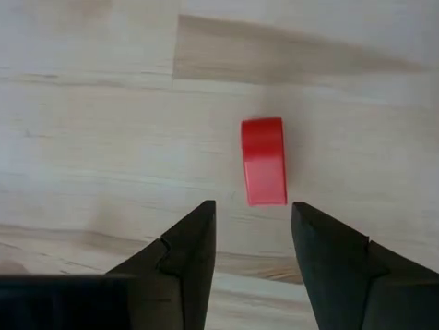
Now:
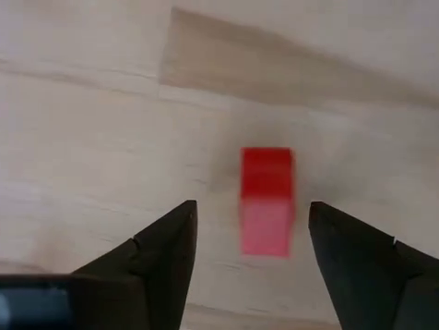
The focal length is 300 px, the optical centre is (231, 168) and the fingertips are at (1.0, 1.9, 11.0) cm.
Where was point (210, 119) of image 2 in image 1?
[218, 102]
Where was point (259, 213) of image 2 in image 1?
[259, 172]
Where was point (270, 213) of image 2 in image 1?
[267, 171]
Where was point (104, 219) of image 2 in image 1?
[142, 190]
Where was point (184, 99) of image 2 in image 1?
[195, 88]
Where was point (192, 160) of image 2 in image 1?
[205, 136]
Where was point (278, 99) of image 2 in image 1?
[271, 79]
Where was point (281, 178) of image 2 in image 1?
[274, 143]
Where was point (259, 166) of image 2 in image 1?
[256, 135]
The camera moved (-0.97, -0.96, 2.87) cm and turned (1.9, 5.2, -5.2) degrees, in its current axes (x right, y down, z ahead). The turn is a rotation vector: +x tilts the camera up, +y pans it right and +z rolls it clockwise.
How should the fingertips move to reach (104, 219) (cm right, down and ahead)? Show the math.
Same point in image 1: (142, 190)
Lens distortion: small
Without the rotation = (142, 190) rotated by (-1.9, -5.2, 5.2) degrees = (109, 191)
Shift in y = 191 - 219 = -28 px
Pixels from centre = 191 - 168 = 23 px
Depth = (focal length × move down - pixels from centre × move ahead) / shift = (300 × (-0.96) - 23 × 2.87) / (-28) = (-288 - 66.01) / (-28) = -354.01 / (-28) = 12.6 cm
Right of the camera = (x - centre x) × depth / focal length = (104 - 231) × 12.6 / 300 = -5.3 cm
Down from the camera = (y - centre y) × depth / focal length = (219 - 168) × 12.6 / 300 = 2.1 cm
From the fingertips = (right, down, depth) - fingertips = (-5.3, 2.1, 12.6) - (1.0, 1.9, 11.0) = (-6.3, 0.2, 1.6) cm
Between the fingers? no
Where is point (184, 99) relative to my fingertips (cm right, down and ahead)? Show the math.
Same point in image 1: (195, 88)
Lens distortion: small
Without the rotation = (195, 88) rotated by (-1.9, -5.2, 5.2) degrees = (175, 93)
Shift in x = 175 - 184 = -9 px, too small to triangulate
Estimated depth ≈ 12.2 cm
Right of the camera = (x - centre x) × depth / focal length = (184 - 231) × 12.2 / 300 = -1.9 cm
Down from the camera = (y - centre y) × depth / focal length = (99 - 168) × 12.2 / 300 = -2.8 cm
From the fingertips = (right, down, depth) - fingertips = (-1.9, -2.8, 12.2) - (1.0, 1.9, 11.0) = (-2.9, -4.7, 1.2) cm
Between the fingers? no
